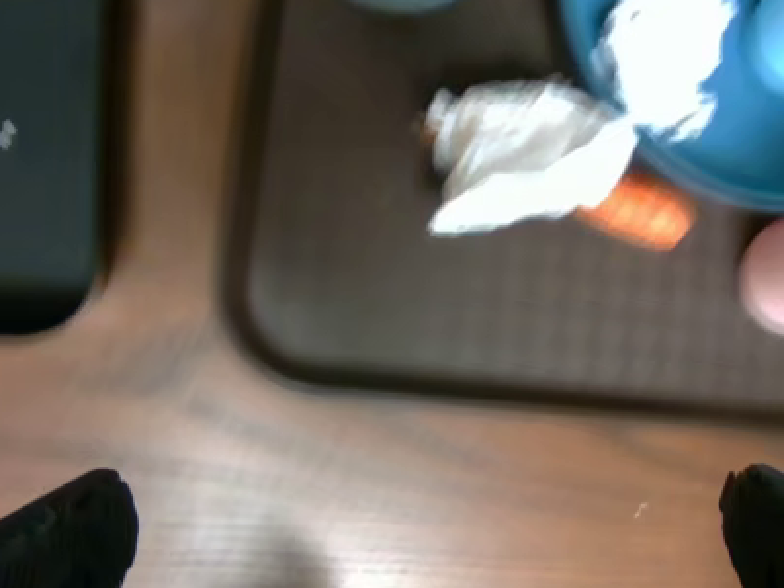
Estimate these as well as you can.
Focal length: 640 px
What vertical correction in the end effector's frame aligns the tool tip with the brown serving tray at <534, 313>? Shift 8 cm down.
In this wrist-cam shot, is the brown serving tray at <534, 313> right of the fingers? yes
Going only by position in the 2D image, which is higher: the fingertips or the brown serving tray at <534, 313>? In the 2D image, the brown serving tray at <534, 313> appears higher than the fingertips.
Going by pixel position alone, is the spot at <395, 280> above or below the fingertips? The spot at <395, 280> appears above the fingertips in the image.
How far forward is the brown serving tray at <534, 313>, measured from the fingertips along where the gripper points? Estimated 19 cm.
